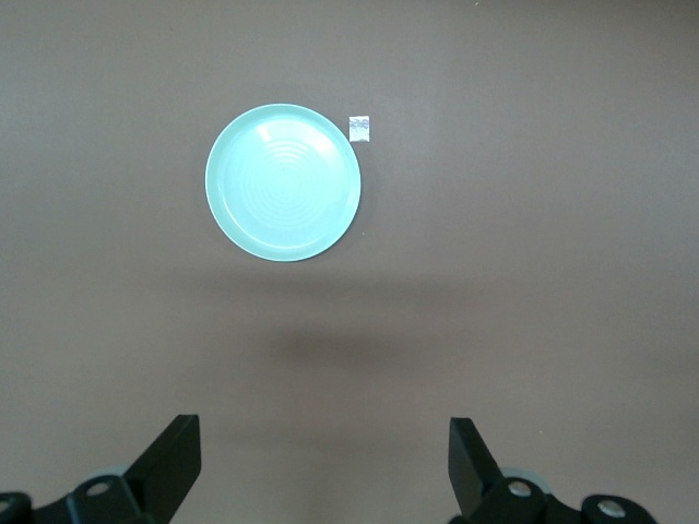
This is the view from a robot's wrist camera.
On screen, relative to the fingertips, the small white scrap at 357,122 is higher.
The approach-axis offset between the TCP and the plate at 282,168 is 361 millimetres.
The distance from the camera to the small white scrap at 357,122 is 504 millimetres.
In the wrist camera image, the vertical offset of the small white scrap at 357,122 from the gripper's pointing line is 203 millimetres up.
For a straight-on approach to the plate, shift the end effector 75 millimetres left and 150 millimetres up.
